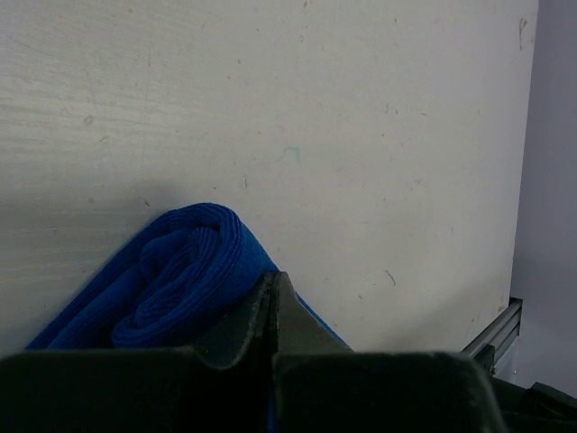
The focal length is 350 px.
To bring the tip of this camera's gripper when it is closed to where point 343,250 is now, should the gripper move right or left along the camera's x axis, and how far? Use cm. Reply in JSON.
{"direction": "right", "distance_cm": 4.1}

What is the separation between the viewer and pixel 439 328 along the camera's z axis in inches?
15.14

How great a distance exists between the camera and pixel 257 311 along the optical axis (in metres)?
0.10

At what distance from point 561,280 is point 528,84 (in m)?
0.34

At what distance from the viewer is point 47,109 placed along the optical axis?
0.369 ft

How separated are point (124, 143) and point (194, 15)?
63 mm

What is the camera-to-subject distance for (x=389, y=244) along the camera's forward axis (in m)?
0.28

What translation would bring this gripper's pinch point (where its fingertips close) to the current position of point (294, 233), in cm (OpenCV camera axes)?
(0.8, -1.7, 5.3)

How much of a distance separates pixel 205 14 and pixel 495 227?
0.49 m

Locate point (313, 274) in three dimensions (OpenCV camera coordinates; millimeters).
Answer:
(12, 34, 218)

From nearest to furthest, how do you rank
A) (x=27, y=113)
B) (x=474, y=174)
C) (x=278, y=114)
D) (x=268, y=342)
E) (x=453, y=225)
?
(x=268, y=342) < (x=27, y=113) < (x=278, y=114) < (x=453, y=225) < (x=474, y=174)

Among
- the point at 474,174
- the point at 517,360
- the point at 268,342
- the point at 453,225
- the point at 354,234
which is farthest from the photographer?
the point at 517,360

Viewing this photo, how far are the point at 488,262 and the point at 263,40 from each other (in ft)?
1.51

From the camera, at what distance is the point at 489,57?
1.369 feet

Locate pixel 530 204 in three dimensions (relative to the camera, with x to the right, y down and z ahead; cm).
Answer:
(43.0, -2.8, 63.4)

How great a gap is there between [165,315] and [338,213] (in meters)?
0.14

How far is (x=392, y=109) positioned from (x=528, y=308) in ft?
1.95

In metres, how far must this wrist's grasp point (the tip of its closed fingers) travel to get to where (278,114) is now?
0.09

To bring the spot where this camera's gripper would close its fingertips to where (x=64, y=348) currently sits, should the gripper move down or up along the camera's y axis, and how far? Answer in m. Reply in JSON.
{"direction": "down", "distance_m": 0.018}

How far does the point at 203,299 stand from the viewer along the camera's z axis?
11.3cm

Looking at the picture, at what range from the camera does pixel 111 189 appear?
129mm

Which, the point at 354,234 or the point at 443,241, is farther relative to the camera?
the point at 443,241

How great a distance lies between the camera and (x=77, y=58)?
0.12m

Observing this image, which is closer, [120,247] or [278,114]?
[120,247]

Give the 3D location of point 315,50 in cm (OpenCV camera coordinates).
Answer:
(1.2, -9.7, 20.1)

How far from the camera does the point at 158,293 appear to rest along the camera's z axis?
0.405ft
